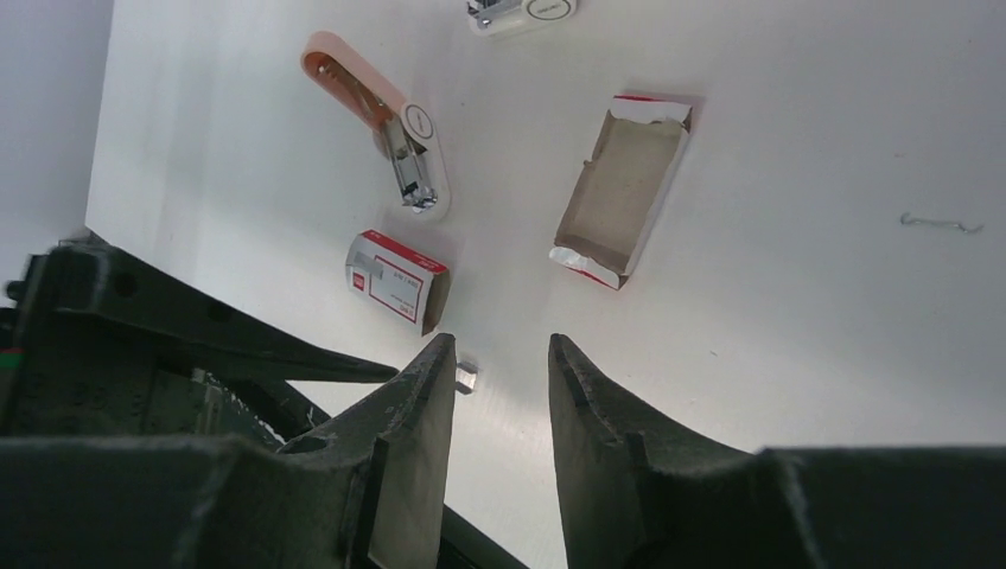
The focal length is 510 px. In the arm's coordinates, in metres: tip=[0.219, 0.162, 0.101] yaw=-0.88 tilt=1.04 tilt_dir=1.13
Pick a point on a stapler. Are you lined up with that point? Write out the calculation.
Stapler: pixel (396, 117)
Where the gripper would land if it went straight down: (629, 322)
Offset right in the picture ~ -0.123 m
Offset up in the picture ~ 0.110 m
Picture right, in the arm's axes = (cos(yaw), sin(yaw)) = (cos(-0.88), sin(-0.88)) = (0.637, -0.771)
Picture up, in the arm's axes = (-sin(yaw), cos(yaw)) = (0.771, 0.637)
Move = offset right * picture right + offset up * picture up = -0.123 * (0.637, -0.771) + 0.110 * (0.771, 0.637) = (0.006, 0.165) m
Target = tip + move = (0.219, 0.162) + (0.006, 0.165) = (0.225, 0.327) m
Distance to move = sqrt(0.006**2 + 0.165**2) = 0.165 m
Lined up (within 0.02 m)? 0.165 >= 0.02, so no
